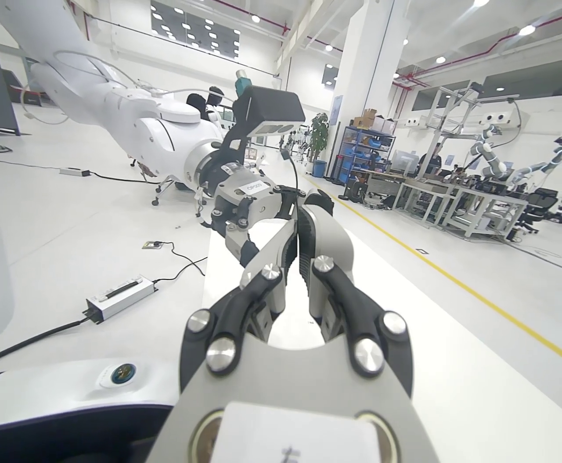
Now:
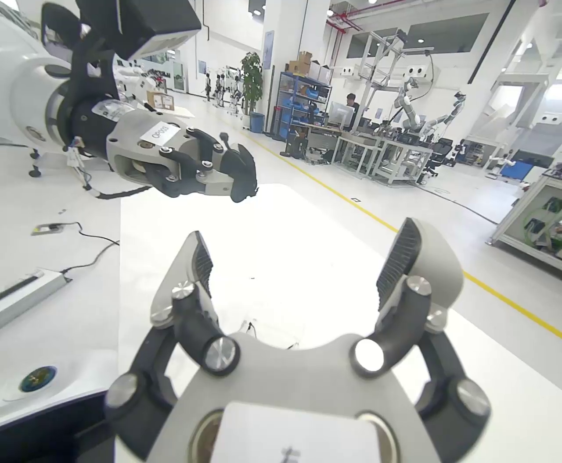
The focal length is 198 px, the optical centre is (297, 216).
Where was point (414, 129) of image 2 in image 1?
[499, 178]
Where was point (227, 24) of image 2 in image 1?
[304, 94]
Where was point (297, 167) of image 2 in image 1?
[355, 211]
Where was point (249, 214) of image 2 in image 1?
hidden
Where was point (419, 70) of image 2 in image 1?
[501, 116]
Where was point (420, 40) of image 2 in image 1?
[500, 88]
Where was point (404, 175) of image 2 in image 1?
[487, 228]
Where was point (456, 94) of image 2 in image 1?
[558, 140]
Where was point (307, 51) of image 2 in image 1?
[371, 108]
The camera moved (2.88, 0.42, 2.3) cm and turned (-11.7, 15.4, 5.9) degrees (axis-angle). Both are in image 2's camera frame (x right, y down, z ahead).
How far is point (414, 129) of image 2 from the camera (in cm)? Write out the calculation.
Same point in image 1: (499, 178)
Lens distortion: small
Without the rotation = (499, 178) rotated by (11.7, -15.4, -5.9) degrees = (415, 130)
Parallax in x = 415 − 414 = 1 px, too small to triangulate
Depth by eye ≈ 371.9 cm
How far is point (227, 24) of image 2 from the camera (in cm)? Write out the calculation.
Same point in image 1: (304, 94)
Lens distortion: small
Without the rotation = (304, 94) rotated by (11.7, -15.4, -5.9) degrees = (228, 25)
Parallax in x = 228 − 227 = 1 px, too small to triangulate
Depth by eye ≈ 539.3 cm
